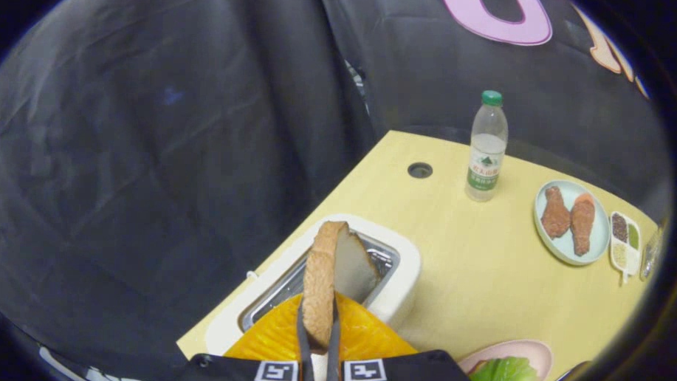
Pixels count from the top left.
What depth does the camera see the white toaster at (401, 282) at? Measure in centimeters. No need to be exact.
Approximately 17 cm
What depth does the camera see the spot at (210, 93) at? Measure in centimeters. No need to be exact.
Approximately 44 cm
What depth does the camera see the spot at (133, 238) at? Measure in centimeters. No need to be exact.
Approximately 41 cm
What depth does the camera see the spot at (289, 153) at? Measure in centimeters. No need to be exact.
Approximately 65 cm
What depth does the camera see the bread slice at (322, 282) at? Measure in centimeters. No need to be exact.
Approximately 11 cm
